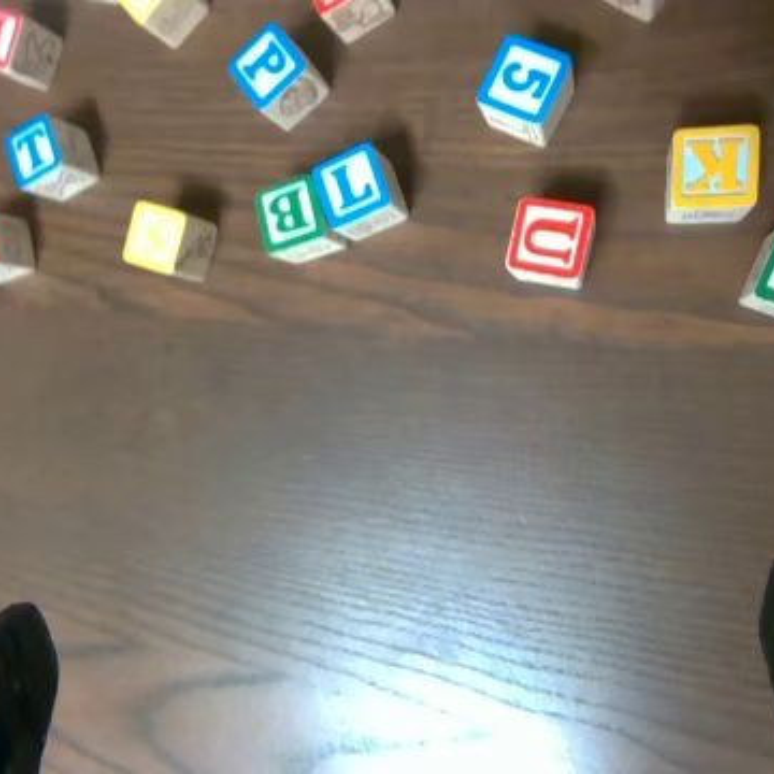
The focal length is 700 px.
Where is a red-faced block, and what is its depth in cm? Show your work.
Position in the image: (553, 224)
Edges: (544, 282), (557, 201)
Size in pixels = sqrt((557 - 544)**2 + (282 - 201)**2) = 82 px
Real size ~ 3.2 cm
Distance from the camera = focal length * real size / size in pixels = 700 * 3.2 / 82 = 27.3 cm
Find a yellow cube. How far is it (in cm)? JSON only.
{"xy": [717, 151], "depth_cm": 26.0}
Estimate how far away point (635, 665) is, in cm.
30.1
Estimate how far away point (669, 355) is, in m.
0.29
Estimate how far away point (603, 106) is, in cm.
30.1
